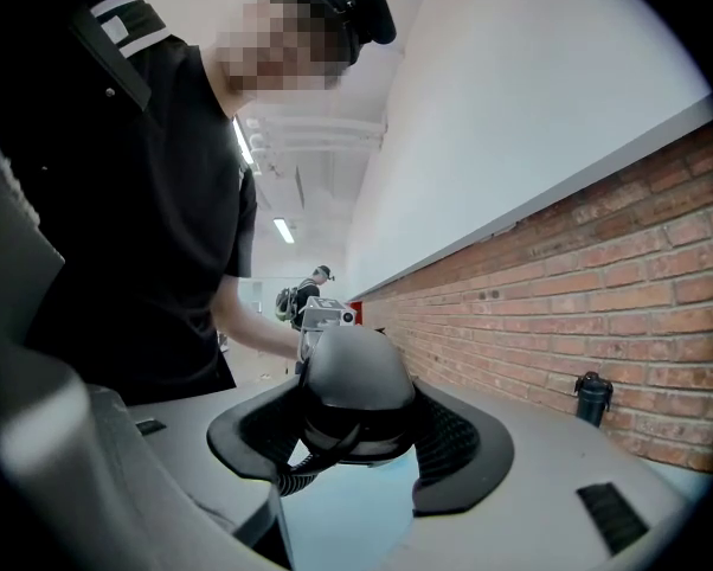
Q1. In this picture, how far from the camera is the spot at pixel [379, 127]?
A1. Estimated at 1.354 m.

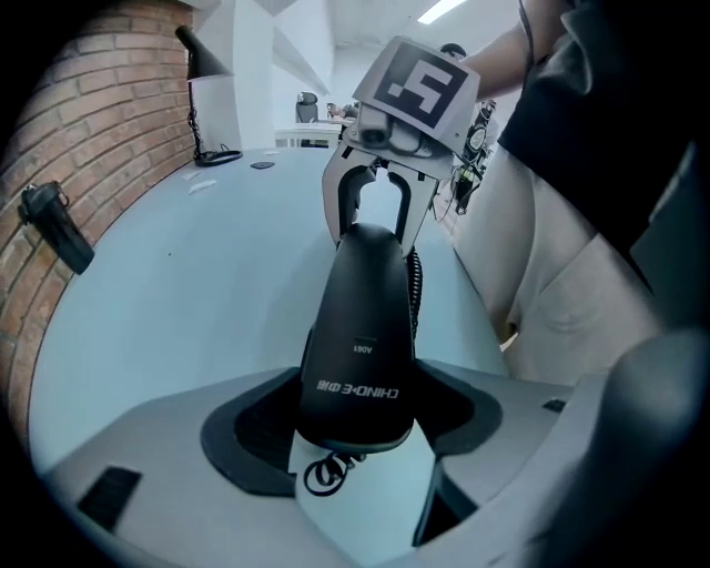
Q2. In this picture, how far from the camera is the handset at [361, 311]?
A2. Estimated at 0.101 m.

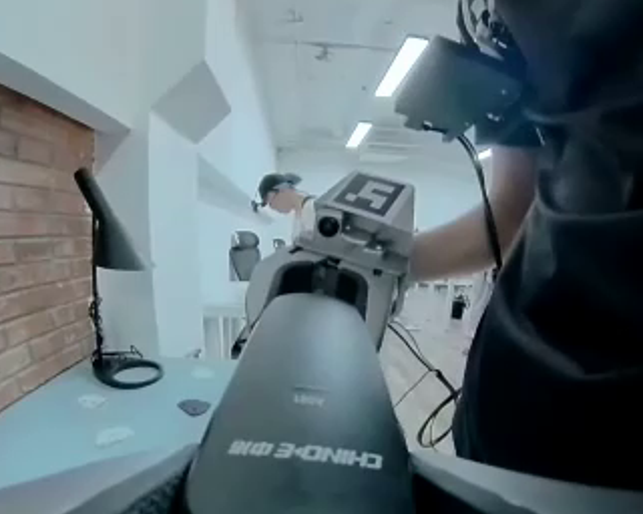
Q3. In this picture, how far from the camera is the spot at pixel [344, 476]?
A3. Estimated at 0.072 m.

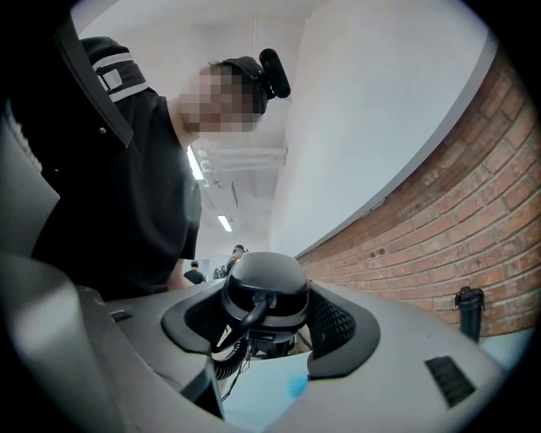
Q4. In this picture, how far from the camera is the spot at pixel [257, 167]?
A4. Estimated at 1.948 m.

